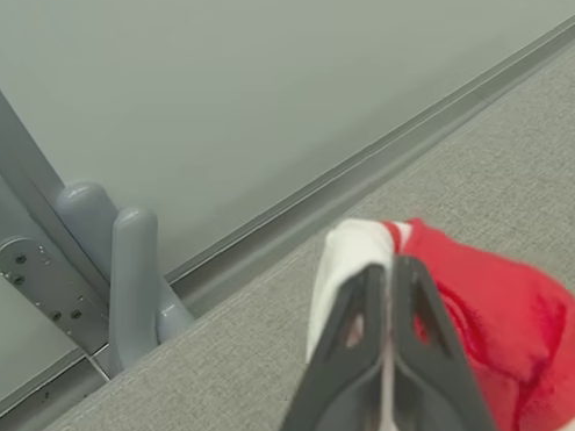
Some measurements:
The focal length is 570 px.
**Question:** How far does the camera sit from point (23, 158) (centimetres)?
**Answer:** It's 45.3cm away.

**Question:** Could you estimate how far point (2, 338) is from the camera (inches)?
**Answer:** The camera is 20.7in from point (2, 338).

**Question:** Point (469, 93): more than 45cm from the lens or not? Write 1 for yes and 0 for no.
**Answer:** 1

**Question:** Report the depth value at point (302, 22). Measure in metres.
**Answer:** Looks like 0.529m.

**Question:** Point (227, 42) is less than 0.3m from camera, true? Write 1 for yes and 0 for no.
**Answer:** 0

